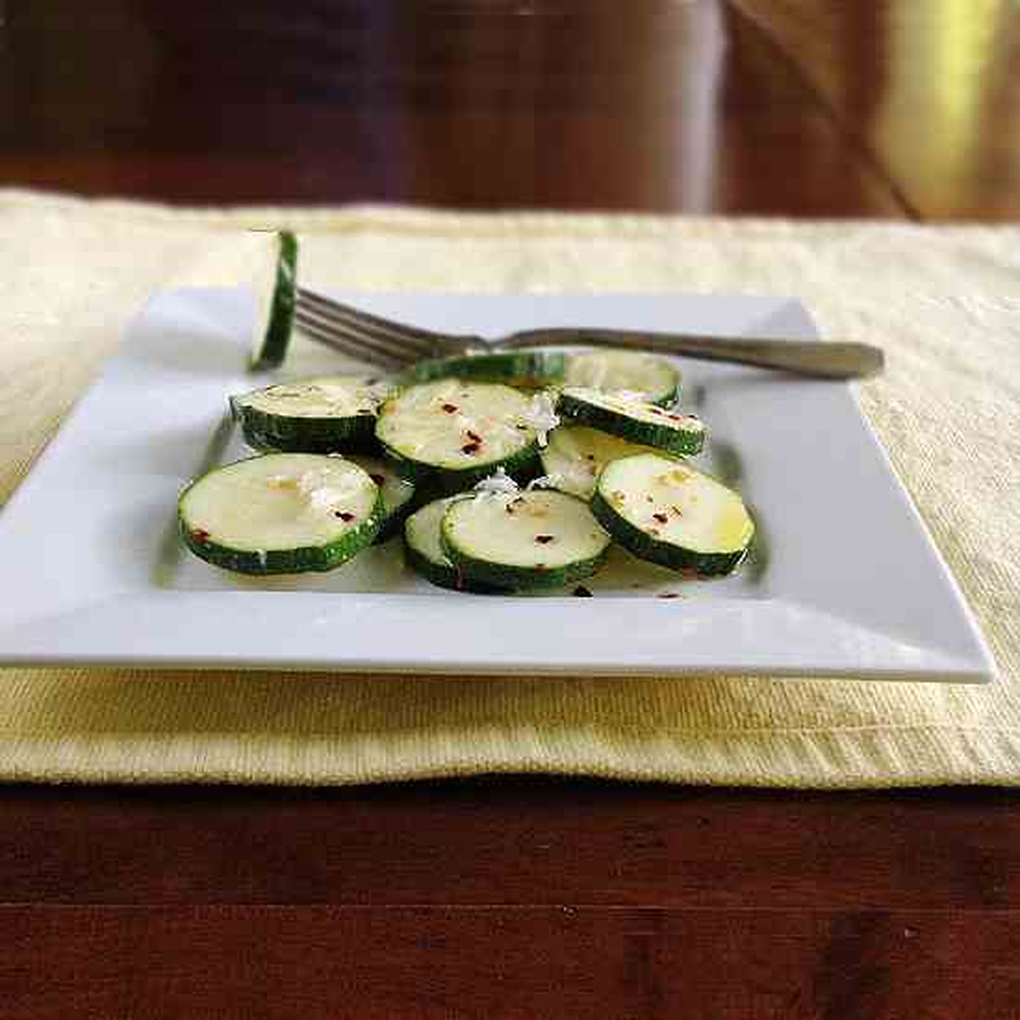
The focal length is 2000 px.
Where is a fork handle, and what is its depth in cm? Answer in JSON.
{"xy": [726, 351], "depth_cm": 57.9}
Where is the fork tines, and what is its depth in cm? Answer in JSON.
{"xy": [360, 332], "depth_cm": 60.1}
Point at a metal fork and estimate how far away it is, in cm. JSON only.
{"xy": [436, 344], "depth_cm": 60.1}
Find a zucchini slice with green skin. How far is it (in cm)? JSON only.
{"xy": [280, 514], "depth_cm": 48.6}
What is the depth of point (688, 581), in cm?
48.4
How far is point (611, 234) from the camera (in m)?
0.747
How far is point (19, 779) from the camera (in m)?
0.443
